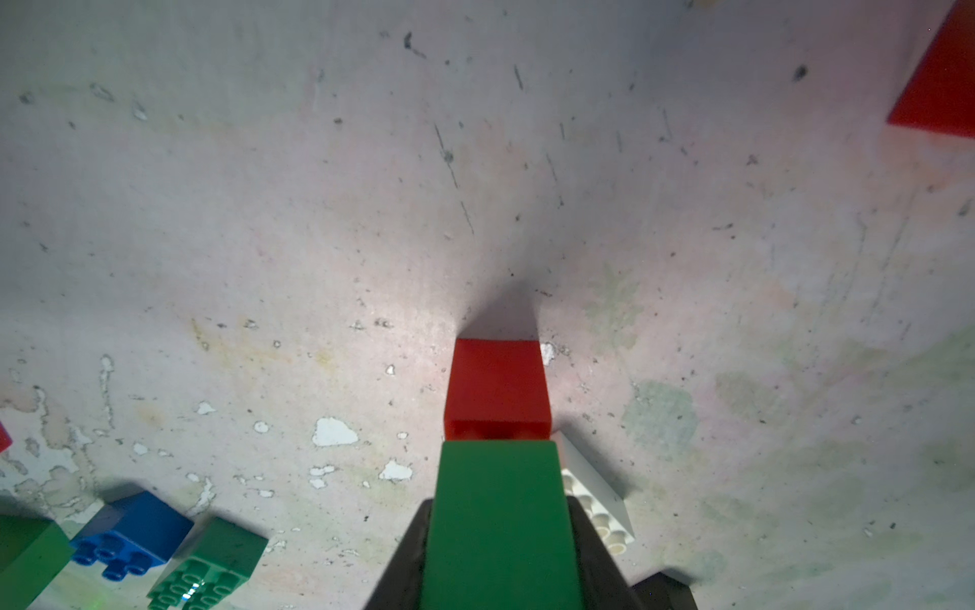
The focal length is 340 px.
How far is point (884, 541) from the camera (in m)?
0.202
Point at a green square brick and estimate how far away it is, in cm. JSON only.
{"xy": [215, 562], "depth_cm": 17.9}
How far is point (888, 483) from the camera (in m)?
0.175
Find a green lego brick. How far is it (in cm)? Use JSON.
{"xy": [499, 539], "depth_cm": 6.8}
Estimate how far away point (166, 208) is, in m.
0.109
